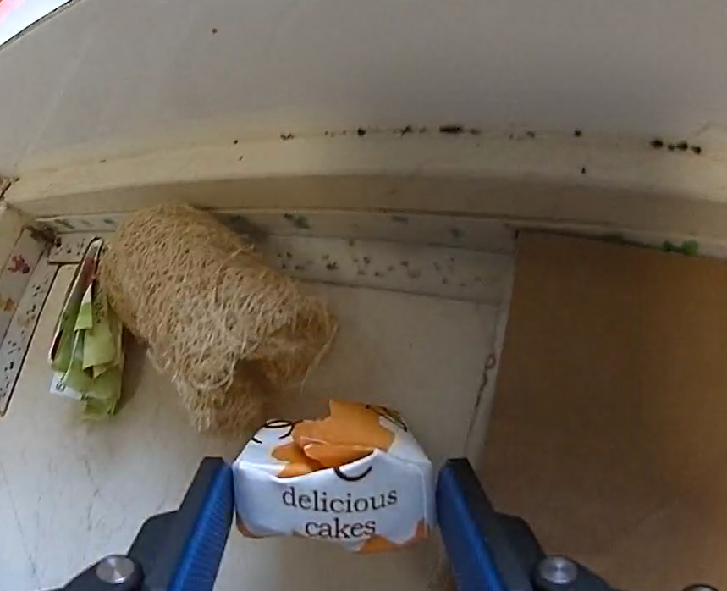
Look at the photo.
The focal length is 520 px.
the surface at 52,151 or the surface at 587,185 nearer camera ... surface at 587,185
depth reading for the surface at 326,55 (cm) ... 11.9
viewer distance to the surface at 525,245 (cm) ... 14.4
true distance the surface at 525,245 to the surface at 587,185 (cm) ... 2.8
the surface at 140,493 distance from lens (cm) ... 17.6
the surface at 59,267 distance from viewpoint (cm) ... 24.9
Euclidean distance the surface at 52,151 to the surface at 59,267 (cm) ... 8.0
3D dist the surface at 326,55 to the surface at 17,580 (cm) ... 26.2
